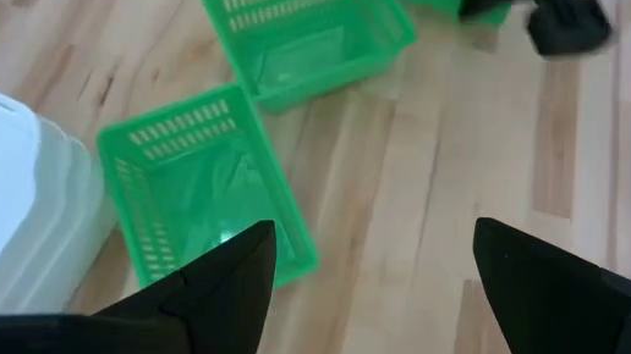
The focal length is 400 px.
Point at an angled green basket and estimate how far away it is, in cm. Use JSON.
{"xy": [192, 170], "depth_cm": 34.3}
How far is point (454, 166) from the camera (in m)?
0.368
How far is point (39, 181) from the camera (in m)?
0.231
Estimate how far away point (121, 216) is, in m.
0.269
